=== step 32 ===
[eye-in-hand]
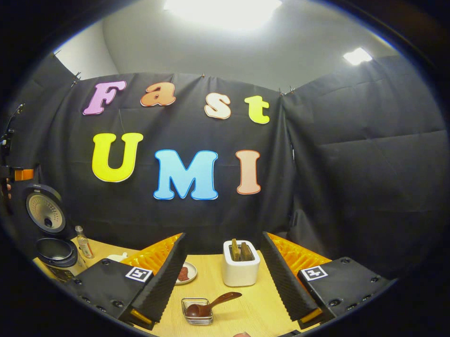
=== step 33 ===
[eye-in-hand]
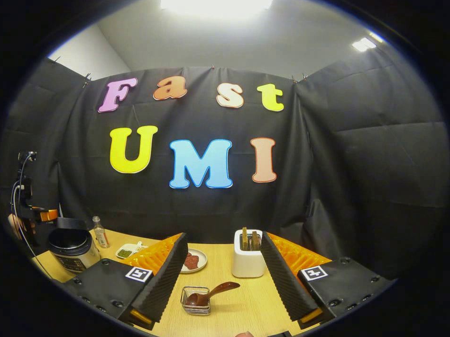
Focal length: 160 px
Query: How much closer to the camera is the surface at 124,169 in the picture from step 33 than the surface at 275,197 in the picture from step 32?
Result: 5.9 in
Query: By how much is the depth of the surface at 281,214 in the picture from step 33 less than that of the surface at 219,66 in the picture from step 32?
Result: 15.5 in
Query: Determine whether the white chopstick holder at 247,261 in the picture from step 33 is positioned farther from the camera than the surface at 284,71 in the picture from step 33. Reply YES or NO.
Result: NO
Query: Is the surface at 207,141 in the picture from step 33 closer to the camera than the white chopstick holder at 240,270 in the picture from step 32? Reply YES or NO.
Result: NO
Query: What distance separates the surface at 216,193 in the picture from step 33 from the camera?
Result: approx. 33.2 in
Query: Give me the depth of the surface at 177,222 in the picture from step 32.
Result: approx. 30.1 in
